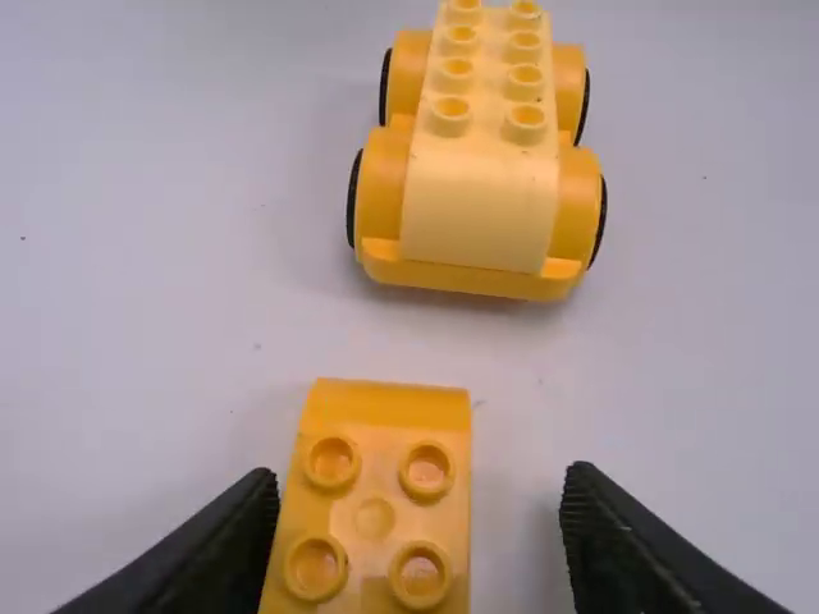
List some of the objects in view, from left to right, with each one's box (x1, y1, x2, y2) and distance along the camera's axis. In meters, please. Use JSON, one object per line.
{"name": "yellow toy block", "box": [258, 379, 471, 614], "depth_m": 0.080}
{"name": "yellow toy block", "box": [348, 0, 607, 301], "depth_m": 0.104}

